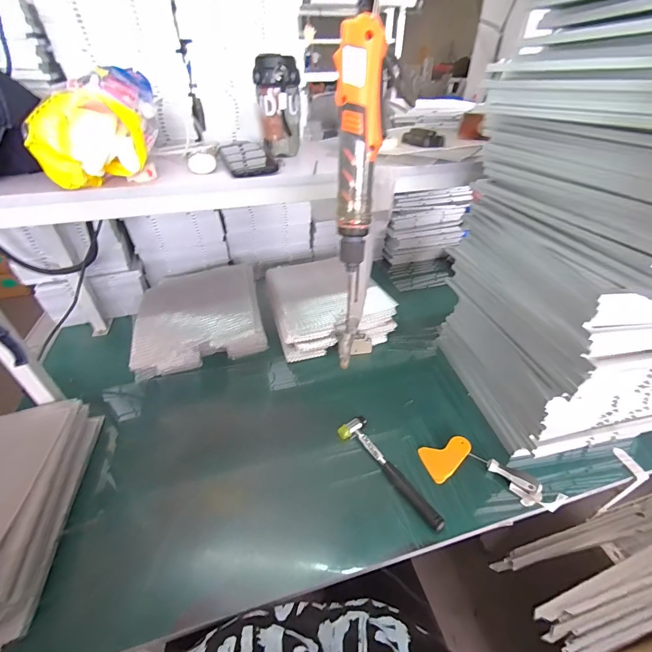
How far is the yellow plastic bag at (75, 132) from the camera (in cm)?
46.1
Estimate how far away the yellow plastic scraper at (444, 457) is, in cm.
63.5
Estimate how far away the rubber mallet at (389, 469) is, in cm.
62.1
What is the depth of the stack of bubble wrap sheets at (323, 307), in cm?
97.2
